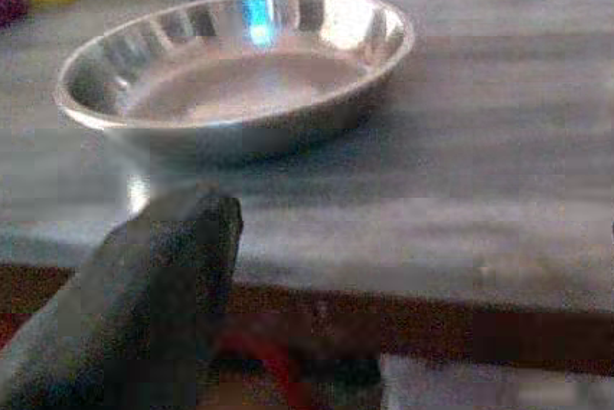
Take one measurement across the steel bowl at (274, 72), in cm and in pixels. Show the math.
Physical size ≈ 13.8 cm
Opposite edges: (59, 105), (408, 52)
Size in pixels = √((408 - 59)² + (105 - 52)²) = 353 px
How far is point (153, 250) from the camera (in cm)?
7.2
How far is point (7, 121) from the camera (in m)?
0.294
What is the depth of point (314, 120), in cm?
21.5
